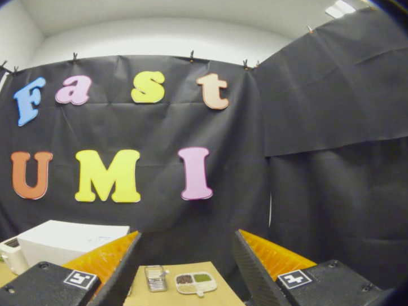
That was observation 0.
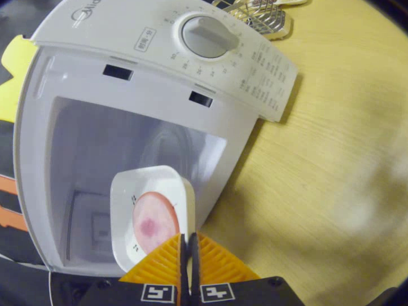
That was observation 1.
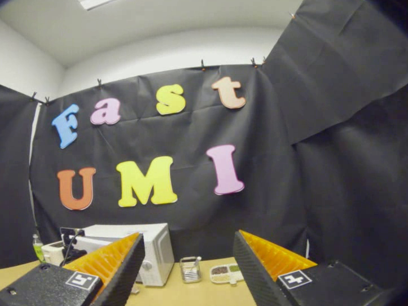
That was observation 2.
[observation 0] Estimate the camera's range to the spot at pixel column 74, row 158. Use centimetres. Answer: 80.4 cm
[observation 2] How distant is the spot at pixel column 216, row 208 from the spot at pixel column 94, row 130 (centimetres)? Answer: 98.2 cm
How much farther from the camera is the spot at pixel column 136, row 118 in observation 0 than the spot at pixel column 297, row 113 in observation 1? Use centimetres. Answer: 75.9 cm
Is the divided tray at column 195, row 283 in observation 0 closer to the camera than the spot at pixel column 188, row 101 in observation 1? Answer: nope
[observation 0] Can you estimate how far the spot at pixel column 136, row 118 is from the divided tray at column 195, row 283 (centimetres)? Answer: 98.1 cm
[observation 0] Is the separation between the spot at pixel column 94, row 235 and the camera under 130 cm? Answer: yep
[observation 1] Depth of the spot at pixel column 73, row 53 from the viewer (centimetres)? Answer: 9.2 cm
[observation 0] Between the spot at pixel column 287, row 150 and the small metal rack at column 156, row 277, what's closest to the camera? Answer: the small metal rack at column 156, row 277
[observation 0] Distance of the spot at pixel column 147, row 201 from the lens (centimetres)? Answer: 88.5 cm
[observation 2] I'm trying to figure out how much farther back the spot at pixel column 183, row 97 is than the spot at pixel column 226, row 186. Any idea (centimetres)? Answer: 17.8 cm
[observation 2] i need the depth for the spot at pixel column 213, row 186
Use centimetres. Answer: 99.7 cm
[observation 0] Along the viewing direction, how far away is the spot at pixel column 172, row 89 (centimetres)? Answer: 105.0 cm
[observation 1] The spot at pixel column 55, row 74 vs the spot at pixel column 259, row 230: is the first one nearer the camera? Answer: yep
